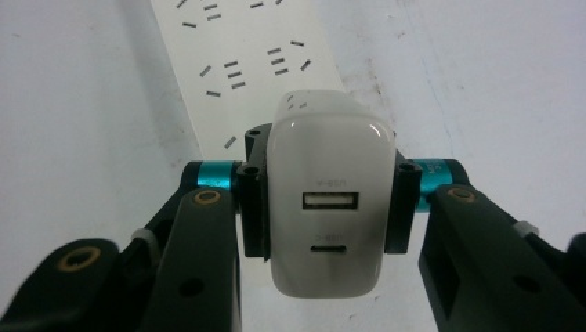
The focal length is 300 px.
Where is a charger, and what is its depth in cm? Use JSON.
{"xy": [331, 201], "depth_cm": 8.4}
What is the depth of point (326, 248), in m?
0.090
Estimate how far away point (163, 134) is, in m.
0.186
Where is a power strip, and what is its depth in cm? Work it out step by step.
Location: (242, 62)
Edges: (180, 85), (324, 37)
Apparent span = sqrt((324 - 180)^2 + (85 - 37)^2) = 152 px
Real span ≈ 8.5 cm
Depth = focal length * real span / apparent span = 300 * 8.5 / 152 = 16.8 cm
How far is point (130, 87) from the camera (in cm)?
18.8
